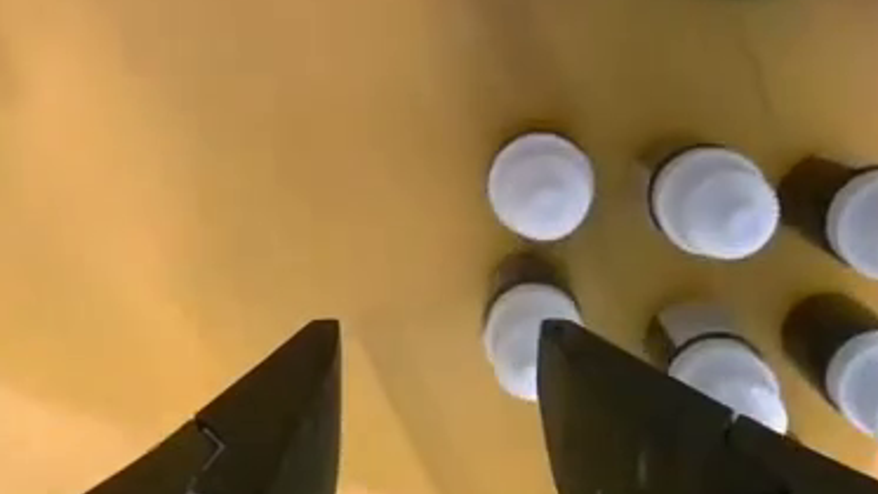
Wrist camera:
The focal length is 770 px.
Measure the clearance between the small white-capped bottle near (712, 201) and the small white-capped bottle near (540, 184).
12 millimetres
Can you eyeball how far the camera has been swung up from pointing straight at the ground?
14°
